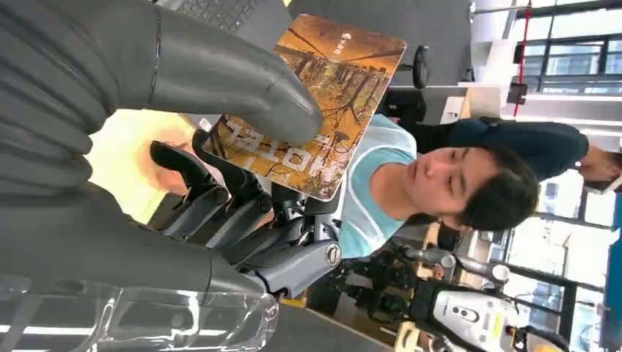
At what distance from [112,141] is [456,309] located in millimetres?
1864

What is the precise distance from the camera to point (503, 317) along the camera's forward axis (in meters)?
1.674

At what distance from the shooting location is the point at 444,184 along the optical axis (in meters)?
0.619

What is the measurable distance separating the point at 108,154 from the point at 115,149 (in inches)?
0.46

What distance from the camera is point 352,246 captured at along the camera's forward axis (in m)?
0.770

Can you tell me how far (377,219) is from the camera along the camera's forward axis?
2.541 ft

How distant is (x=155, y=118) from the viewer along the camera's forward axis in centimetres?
53.3

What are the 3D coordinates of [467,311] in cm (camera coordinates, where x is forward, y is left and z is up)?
(173.0, -85.8, -73.0)

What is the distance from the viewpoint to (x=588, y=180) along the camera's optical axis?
6.386 feet

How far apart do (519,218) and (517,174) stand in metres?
0.088

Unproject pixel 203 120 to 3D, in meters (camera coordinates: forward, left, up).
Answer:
(0.595, 0.203, 0.109)

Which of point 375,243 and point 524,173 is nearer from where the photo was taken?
point 524,173

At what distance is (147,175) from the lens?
54.0 centimetres

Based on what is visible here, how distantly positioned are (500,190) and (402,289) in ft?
5.118

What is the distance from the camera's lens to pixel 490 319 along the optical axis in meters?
1.678

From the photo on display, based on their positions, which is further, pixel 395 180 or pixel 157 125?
pixel 395 180

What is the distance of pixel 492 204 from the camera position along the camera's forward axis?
1.930ft

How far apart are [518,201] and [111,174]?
0.700 metres

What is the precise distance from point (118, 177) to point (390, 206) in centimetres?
56.9

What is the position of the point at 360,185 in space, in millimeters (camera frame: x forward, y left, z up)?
(802, -124, -18)
